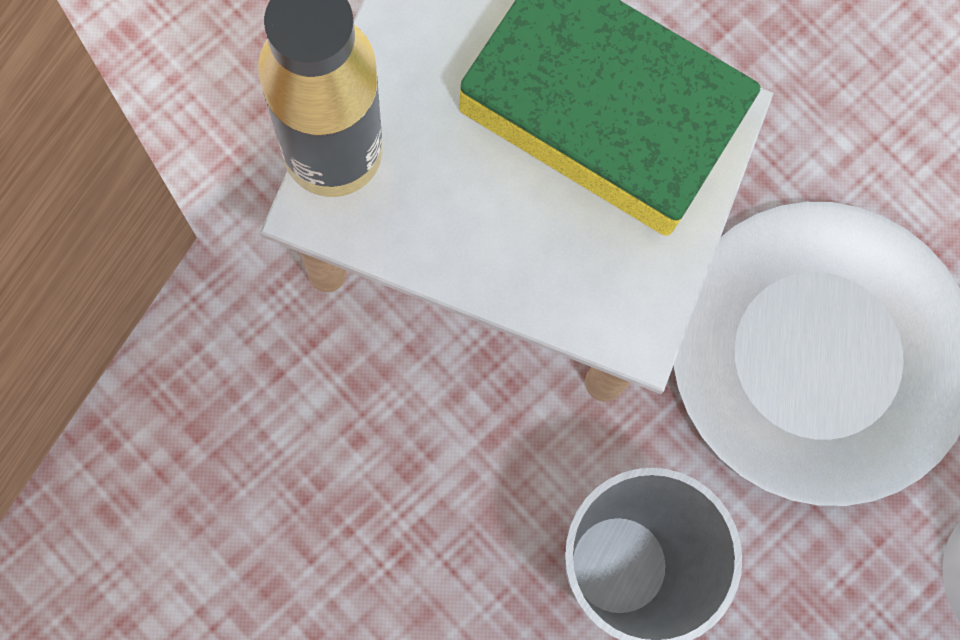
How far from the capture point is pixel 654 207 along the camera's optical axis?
579 millimetres

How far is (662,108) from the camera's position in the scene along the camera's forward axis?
0.585 m

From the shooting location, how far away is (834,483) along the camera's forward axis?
26.51 inches

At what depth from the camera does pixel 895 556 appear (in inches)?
26.81

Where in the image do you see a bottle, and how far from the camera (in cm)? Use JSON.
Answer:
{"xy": [322, 94], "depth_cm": 49.8}

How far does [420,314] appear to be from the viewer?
69.5cm

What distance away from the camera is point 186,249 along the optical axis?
690mm

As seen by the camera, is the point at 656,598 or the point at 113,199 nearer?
the point at 113,199

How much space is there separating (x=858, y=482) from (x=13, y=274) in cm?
39.6

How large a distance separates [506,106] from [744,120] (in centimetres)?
11.0

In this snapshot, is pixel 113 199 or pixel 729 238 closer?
pixel 113 199

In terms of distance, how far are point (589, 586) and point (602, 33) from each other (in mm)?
257

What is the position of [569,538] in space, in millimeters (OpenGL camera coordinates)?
(36, -88, -571)

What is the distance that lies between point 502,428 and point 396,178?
0.146 meters

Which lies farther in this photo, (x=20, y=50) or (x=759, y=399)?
(x=759, y=399)

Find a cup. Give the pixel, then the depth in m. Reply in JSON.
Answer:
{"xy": [653, 556], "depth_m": 0.672}

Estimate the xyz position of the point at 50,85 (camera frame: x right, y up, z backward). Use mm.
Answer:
(-138, 75, -455)

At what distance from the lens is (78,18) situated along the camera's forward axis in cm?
71.9

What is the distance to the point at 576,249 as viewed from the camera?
60.3 cm
